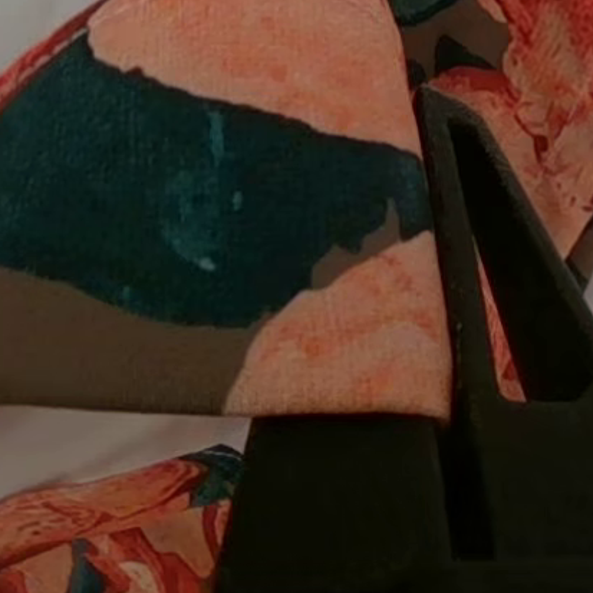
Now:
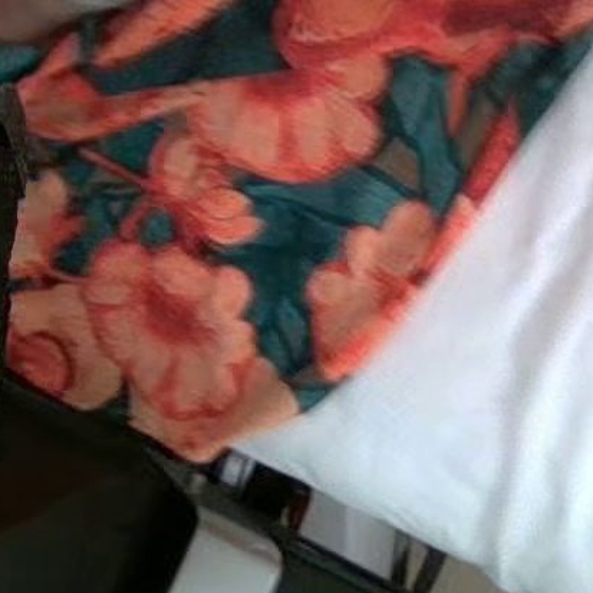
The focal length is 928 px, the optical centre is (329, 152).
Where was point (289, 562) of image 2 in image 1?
out of view
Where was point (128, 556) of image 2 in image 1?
out of view
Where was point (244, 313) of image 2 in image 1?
out of view
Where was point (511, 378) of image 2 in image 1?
out of view
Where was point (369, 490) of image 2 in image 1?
out of view
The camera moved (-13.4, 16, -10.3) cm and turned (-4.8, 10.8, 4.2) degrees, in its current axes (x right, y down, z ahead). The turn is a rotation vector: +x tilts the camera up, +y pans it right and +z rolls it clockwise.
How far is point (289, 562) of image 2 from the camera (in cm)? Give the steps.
Same point in image 1: out of view, so can't triangulate
Estimated depth ~ 49.6 cm
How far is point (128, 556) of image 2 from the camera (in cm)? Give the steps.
Same point in image 1: out of view, so can't triangulate
Estimated depth ~ 51.0 cm
